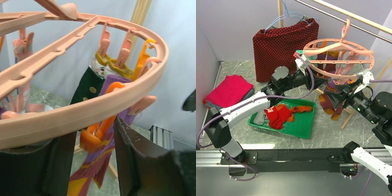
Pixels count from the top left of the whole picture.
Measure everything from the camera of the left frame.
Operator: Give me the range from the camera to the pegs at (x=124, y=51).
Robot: 23.9 centimetres
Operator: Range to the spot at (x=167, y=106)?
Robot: 63.7 centimetres
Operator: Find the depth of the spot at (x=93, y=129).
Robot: 13.4 centimetres
